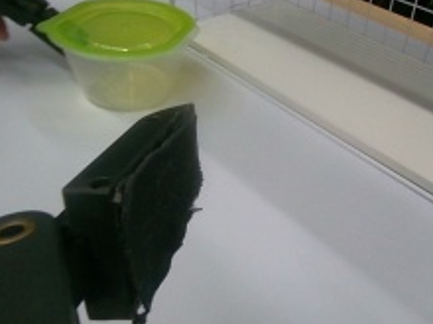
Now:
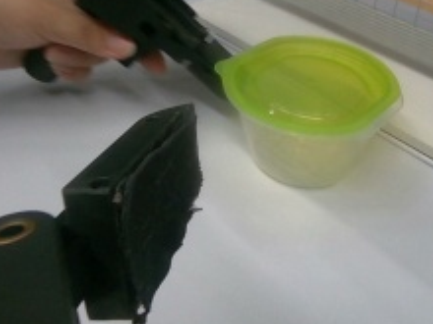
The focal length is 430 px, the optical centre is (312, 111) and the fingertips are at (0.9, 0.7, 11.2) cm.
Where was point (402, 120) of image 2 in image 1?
[386, 145]
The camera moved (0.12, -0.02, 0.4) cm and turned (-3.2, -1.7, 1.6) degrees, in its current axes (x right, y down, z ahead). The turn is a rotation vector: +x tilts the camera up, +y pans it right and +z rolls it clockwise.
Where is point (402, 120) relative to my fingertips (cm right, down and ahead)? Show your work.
Same point in image 1: (386, 145)
Lens distortion: small
Corrected for the turn = (386, 145) rotated by (3.2, 1.7, -1.6) degrees = (400, 119)
Disparity in x = 400 − 402 = -2 px, too small to triangulate
Estimated depth ≈ 31.7 cm
Right of the camera = (x − centre x) × depth / focal length = (402 − 312) × 31.7 / 430 = 6.6 cm
Down from the camera = (y − centre y) × depth / focal length = (120 − 111) × 31.7 / 430 = 0.7 cm
From the fingertips = (right, down, depth) − fingertips = (6.6, 0.7, 31.7) − (0.9, 0.7, 11.2) = (5.7, 0.0, 20.5) cm
Between the fingers? no
